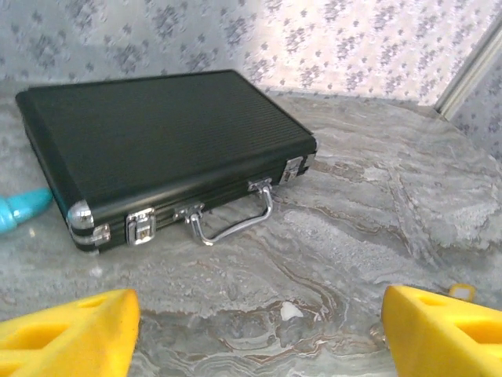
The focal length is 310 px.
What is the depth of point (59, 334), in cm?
7.2
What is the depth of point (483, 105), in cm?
74.2
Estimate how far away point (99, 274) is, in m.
0.271
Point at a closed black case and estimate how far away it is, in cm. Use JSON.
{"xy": [157, 141], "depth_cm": 31.8}
